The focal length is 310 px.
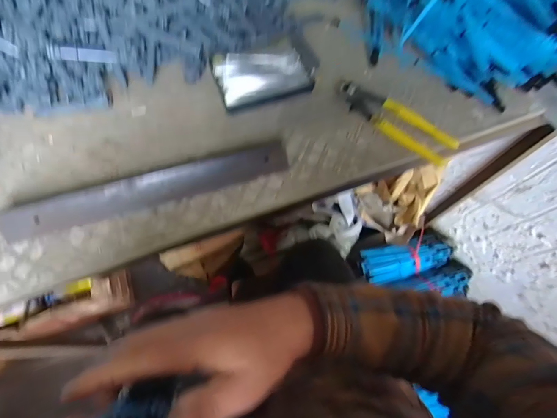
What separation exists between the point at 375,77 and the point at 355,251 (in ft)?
2.044

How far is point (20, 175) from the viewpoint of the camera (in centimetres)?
36.7

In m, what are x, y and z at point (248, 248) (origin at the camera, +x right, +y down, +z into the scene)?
(-0.104, 0.135, 1.069)

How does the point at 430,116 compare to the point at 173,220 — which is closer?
the point at 173,220

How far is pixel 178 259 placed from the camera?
104.5 centimetres

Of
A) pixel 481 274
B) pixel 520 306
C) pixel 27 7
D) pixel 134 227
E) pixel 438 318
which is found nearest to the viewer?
pixel 438 318

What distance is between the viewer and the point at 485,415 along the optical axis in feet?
0.731

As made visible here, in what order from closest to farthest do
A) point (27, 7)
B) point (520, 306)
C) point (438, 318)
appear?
point (438, 318), point (27, 7), point (520, 306)

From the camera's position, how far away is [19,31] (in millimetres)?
381

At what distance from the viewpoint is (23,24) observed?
1.257 ft

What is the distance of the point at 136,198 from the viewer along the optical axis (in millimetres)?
345

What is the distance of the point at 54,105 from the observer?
1.323 ft

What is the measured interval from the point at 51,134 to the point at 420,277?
0.938 metres

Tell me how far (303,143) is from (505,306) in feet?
2.731

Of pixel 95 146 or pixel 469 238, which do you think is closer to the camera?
pixel 95 146

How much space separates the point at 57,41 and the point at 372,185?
2.578 feet

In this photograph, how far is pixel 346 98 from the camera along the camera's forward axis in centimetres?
42.3

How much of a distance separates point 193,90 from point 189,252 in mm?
708

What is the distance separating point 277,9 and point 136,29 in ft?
0.681

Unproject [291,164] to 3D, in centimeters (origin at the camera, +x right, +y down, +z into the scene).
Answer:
(1.6, -5.5, 38.8)

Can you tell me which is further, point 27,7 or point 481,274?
point 481,274

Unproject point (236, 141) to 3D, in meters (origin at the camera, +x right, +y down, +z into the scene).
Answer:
(-0.054, -0.088, 0.404)

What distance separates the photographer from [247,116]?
1.365ft
